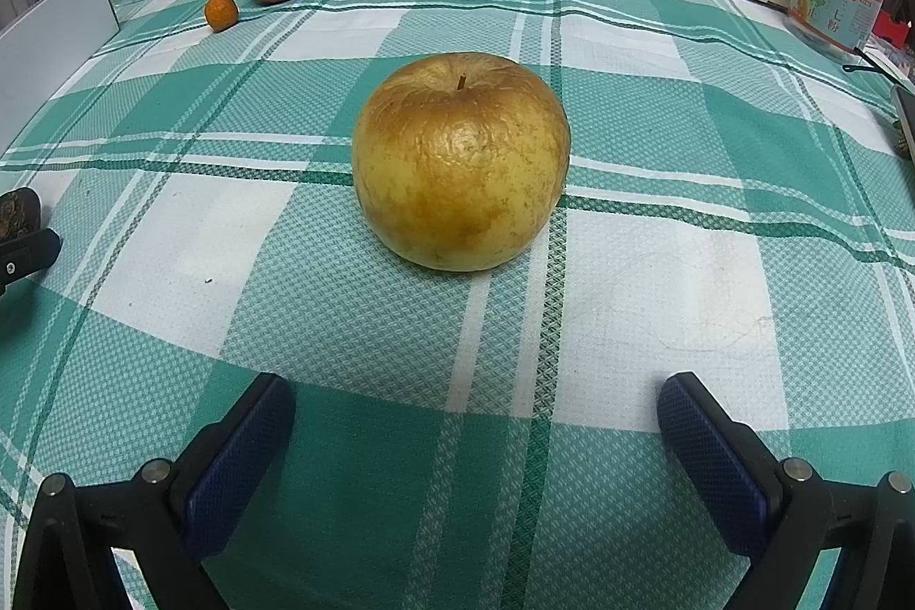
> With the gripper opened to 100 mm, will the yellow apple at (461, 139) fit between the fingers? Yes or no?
yes
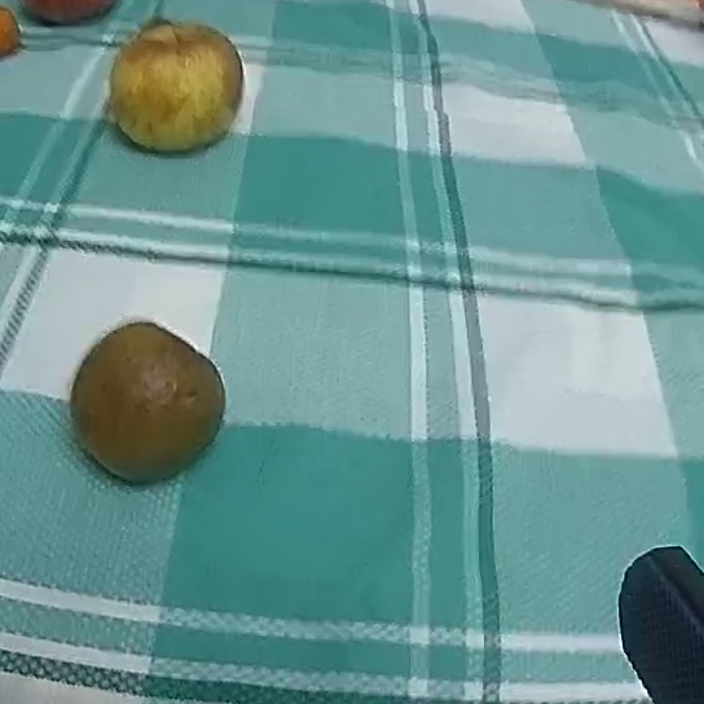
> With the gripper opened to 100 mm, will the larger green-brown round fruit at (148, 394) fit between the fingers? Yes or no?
yes
